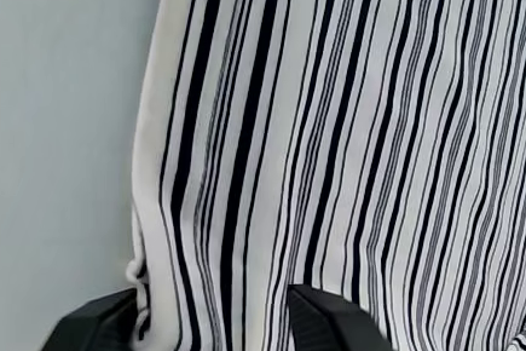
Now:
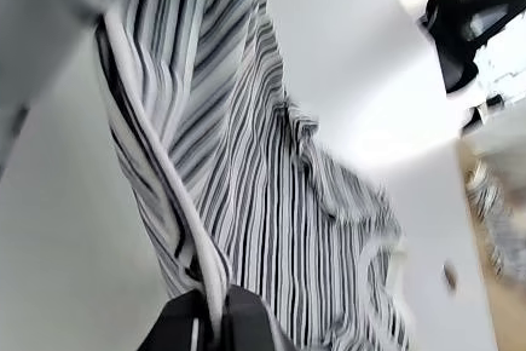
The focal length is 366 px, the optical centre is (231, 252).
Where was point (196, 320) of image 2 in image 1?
on the gripper
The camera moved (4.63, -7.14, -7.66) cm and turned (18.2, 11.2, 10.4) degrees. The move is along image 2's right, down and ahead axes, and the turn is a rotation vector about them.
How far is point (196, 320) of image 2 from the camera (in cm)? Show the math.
Same point in image 1: it moves with the camera, so can't triangulate
Depth by eye ~ 7.7 cm
